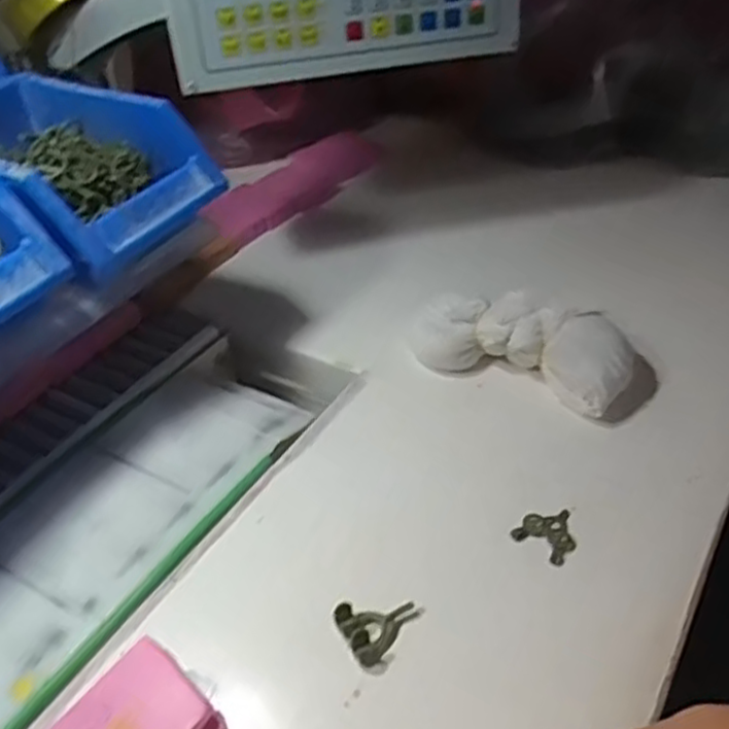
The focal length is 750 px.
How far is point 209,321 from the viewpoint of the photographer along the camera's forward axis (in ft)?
2.078

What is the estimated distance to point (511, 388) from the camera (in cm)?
53.1

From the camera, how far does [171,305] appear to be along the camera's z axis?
635 mm

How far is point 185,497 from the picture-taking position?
18.38 inches

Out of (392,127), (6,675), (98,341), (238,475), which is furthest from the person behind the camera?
(392,127)

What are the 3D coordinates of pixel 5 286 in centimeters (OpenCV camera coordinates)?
(-19.7, -4.2, 41.4)

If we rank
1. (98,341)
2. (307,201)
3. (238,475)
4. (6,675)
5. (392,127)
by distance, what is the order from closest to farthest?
(6,675) → (238,475) → (98,341) → (307,201) → (392,127)

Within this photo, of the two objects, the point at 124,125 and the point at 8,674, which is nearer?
the point at 8,674

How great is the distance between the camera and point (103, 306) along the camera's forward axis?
471 mm

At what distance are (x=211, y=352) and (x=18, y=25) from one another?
355mm

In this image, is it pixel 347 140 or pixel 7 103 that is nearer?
pixel 7 103

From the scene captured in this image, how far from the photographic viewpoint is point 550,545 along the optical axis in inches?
16.70

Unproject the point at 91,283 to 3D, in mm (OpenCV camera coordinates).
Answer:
(-165, -49, 456)

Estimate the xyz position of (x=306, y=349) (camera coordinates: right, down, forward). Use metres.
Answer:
(-0.046, -0.012, 0.589)

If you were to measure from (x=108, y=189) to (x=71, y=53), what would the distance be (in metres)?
0.295

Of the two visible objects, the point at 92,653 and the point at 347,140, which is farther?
the point at 347,140

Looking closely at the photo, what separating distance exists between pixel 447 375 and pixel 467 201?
30.4 cm

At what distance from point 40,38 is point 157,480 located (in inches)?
18.74

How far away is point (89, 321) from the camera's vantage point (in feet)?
1.537

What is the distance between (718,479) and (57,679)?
15.45 inches

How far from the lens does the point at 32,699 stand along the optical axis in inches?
14.70

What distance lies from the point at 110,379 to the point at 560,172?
1.604 ft

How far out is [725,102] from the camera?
758 millimetres
